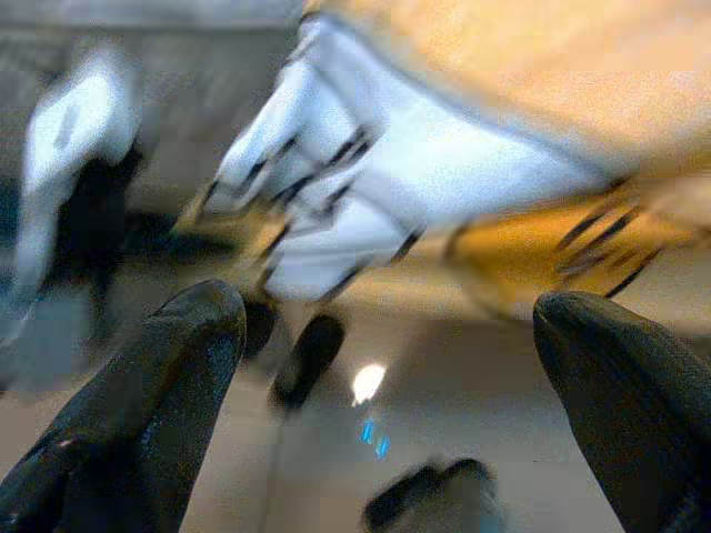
1. Need depth of point [223, 91] from the camera.
Along the camera's viewing axis, point [223, 91] is 421 millimeters out.
2. how far away is point [652, 420] from point [629, 448]
The Euclidean distance from point [629, 448] to point [652, 420] measures 10 millimeters.
3. Need depth of point [159, 460] from the camera.
Point [159, 460] sits 64 millimeters from the camera.
4. Check: point [629, 473] nearer than 110 millimeters to camera?
yes
5. Estimate the distance that separates point [223, 91] and point [599, 335].
Point [223, 91] and point [599, 335] are 419 millimeters apart.
